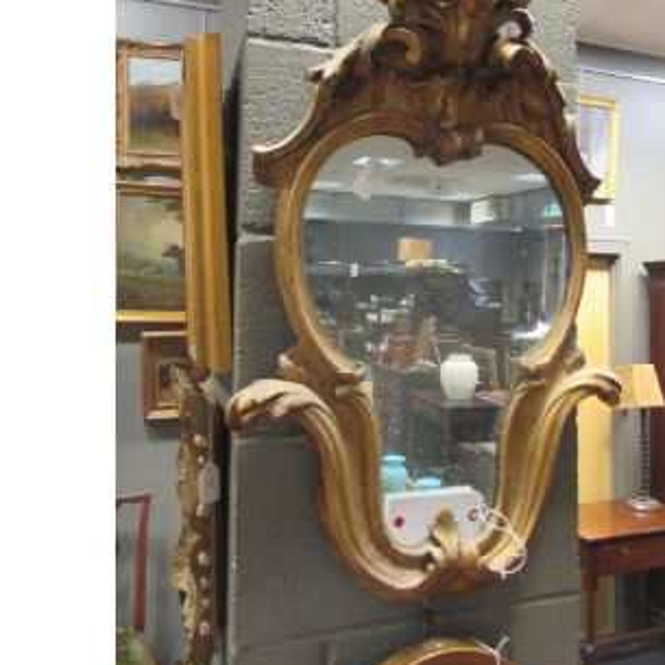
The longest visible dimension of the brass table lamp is 60 cm.
